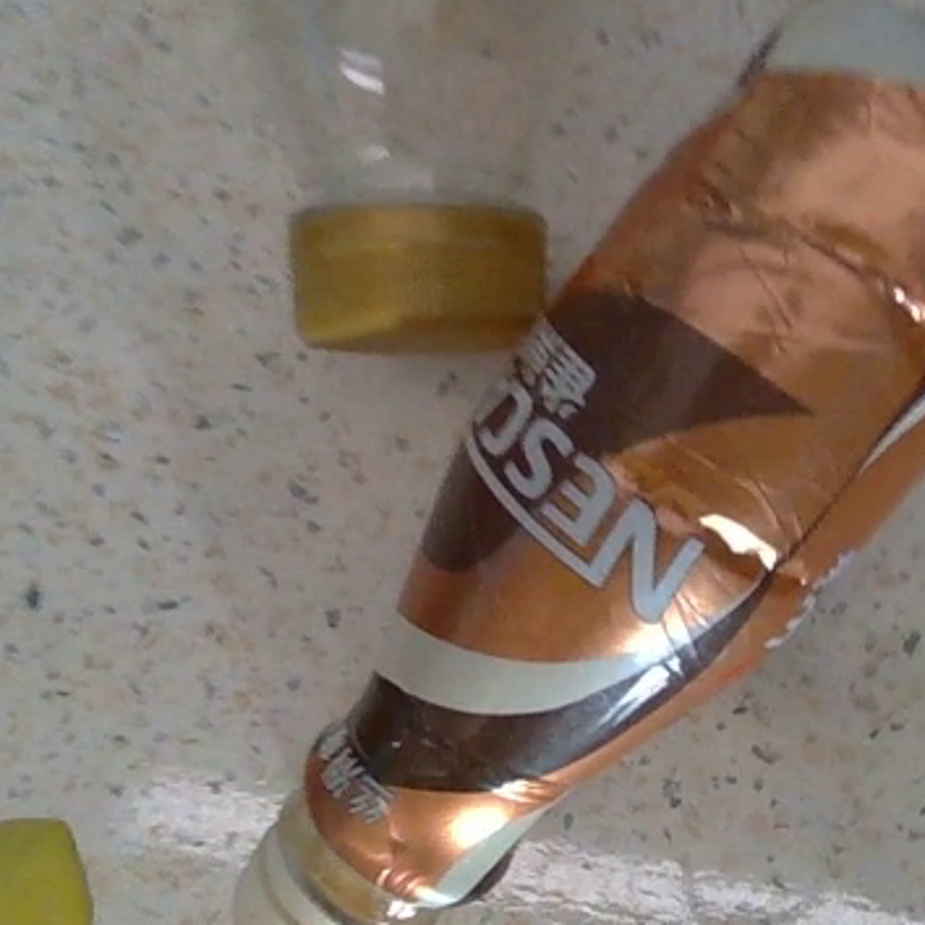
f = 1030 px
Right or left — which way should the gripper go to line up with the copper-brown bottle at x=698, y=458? right
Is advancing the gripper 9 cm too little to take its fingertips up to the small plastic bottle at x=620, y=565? nope
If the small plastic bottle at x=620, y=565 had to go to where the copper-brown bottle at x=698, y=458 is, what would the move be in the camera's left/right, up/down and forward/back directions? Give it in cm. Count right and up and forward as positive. (0.9, 1.3, -0.4)
